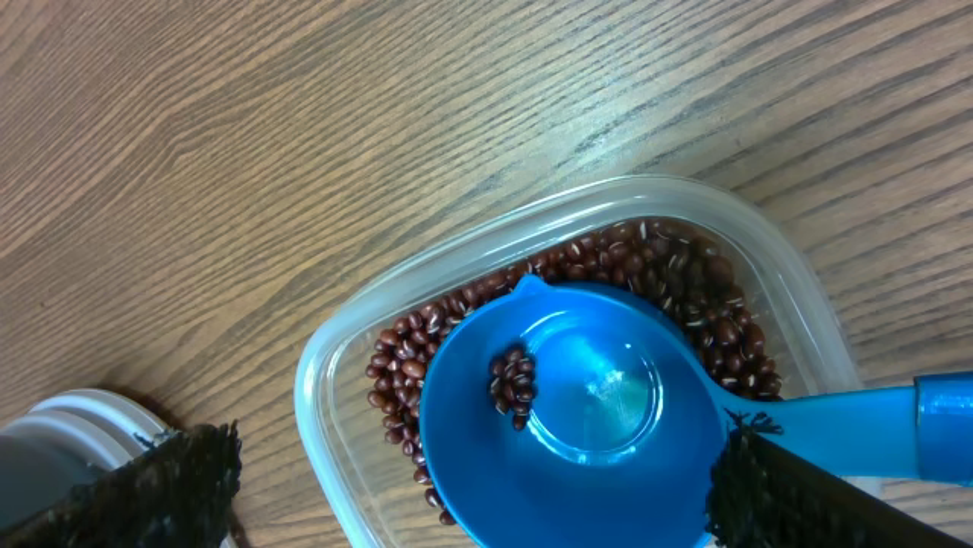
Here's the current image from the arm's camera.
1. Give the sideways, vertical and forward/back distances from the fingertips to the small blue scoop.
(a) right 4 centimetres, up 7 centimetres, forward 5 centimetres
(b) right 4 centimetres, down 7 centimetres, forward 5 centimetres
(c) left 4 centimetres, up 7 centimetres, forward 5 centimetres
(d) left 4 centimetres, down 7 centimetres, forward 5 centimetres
(b)
